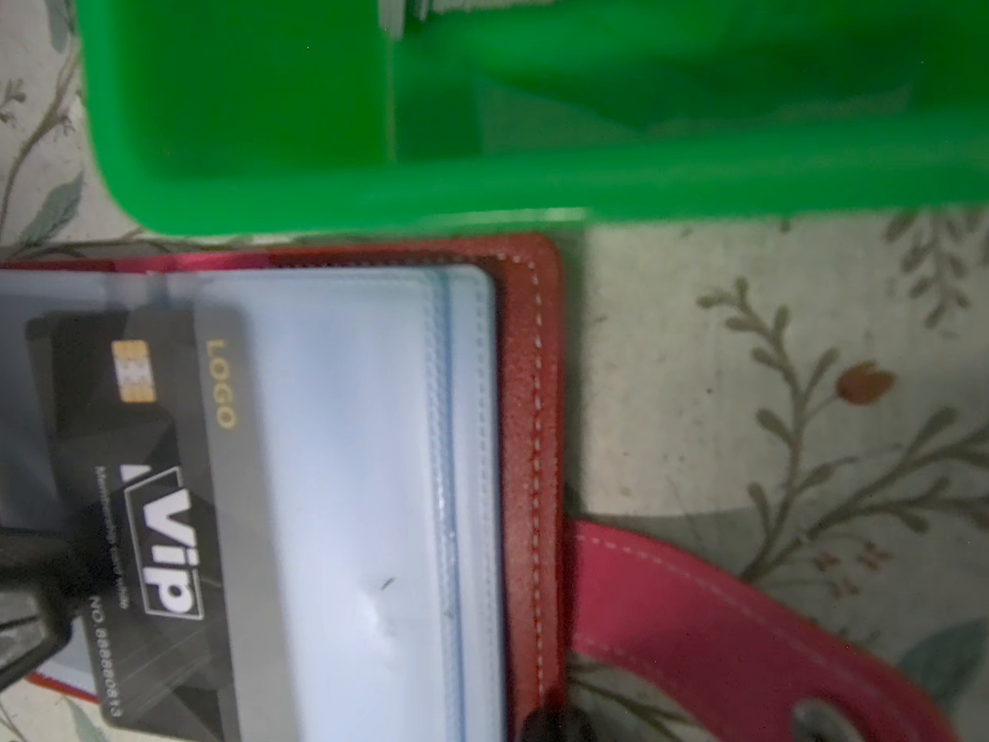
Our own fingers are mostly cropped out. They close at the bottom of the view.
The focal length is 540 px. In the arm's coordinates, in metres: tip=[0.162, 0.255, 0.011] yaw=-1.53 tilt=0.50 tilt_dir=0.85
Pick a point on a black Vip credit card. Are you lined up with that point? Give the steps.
Black Vip credit card: at (146, 391)
Where the gripper would land: (561, 729)
Error right in the picture ≈ -0.081 m
Error up in the picture ≈ 0.056 m
Picture right, in the arm's axes = (cos(yaw), sin(yaw)) = (cos(-1.53), sin(-1.53)) = (0.041, -0.999)
Picture up, in the arm's axes = (-sin(yaw), cos(yaw)) = (0.999, 0.041)
Move = error right × picture right + error up × picture up = -0.081 × (0.041, -0.999) + 0.056 × (0.999, 0.041) = (0.053, 0.083) m
Target = tip + move = (0.162, 0.255) + (0.053, 0.083) = (0.215, 0.338) m
Distance to move = √(0.053² + 0.083²) = 0.098 m
Lined up (within 0.02 m)? 0.098 ≥ 0.02, so no
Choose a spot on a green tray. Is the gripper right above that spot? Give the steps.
Green tray: at (782, 87)
Where the gripper would land: (561, 729)
Error right in the picture ≈ 0.032 m
Error up in the picture ≈ 0.095 m
Picture right, in the arm's axes = (cos(yaw), sin(yaw)) = (cos(-1.53), sin(-1.53)) = (0.041, -0.999)
Picture up, in the arm's axes = (-sin(yaw), cos(yaw)) = (0.999, 0.041)
Move = error right × picture right + error up × picture up = 0.032 × (0.041, -0.999) + 0.095 × (0.999, 0.041) = (0.096, -0.028) m
Target = tip + move = (0.162, 0.255) + (0.096, -0.028) = (0.258, 0.227) m
Distance to move = √(0.096² + (-0.028)²) = 0.100 m
Lined up (within 0.02 m)? 0.100 ≥ 0.02, so no
